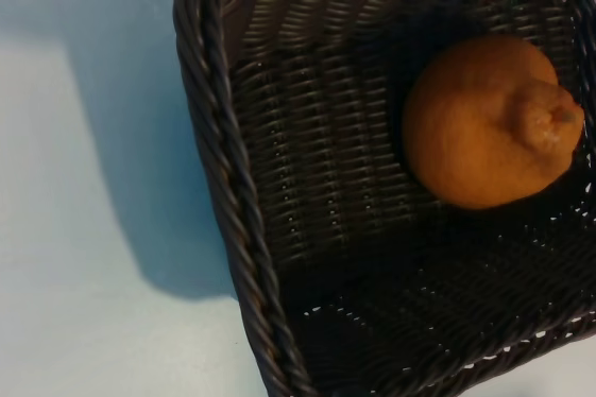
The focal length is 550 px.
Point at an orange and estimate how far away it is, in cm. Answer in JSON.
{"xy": [491, 121], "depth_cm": 27.4}
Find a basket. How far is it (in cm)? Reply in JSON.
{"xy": [234, 212], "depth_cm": 21.0}
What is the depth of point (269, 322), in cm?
22.7
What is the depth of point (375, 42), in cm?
30.5
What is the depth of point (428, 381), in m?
0.251
